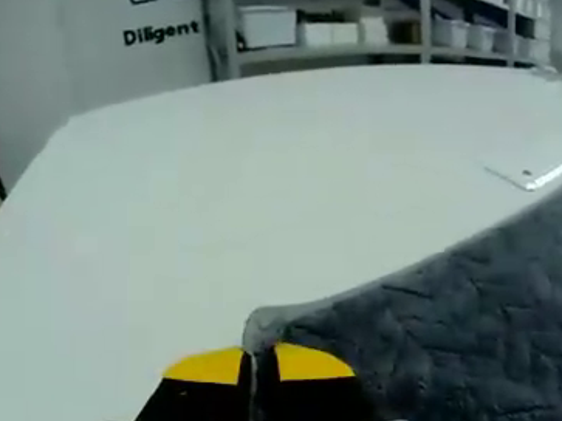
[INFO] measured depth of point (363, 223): 20.5 cm
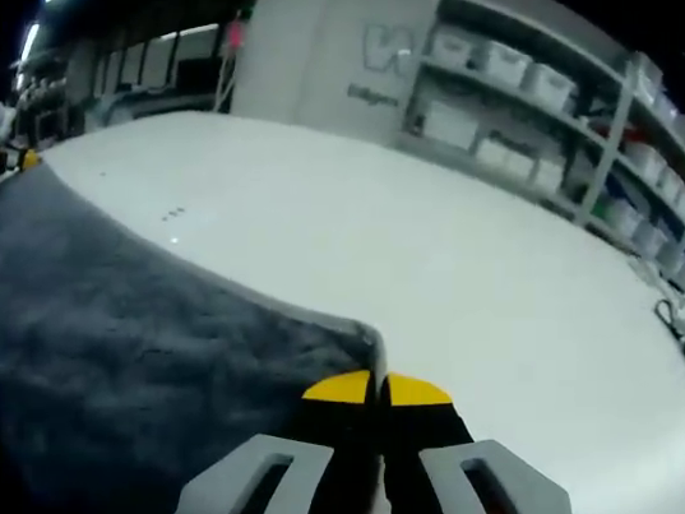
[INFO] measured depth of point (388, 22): 169.5 cm
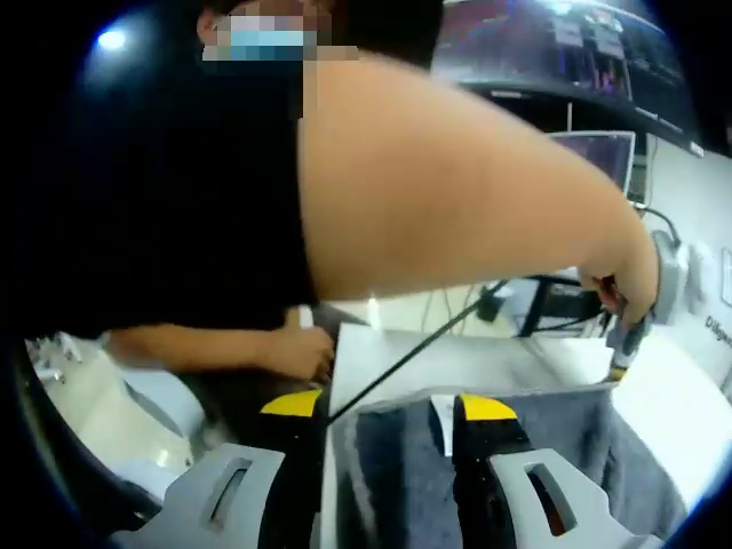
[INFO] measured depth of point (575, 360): 28.7 cm
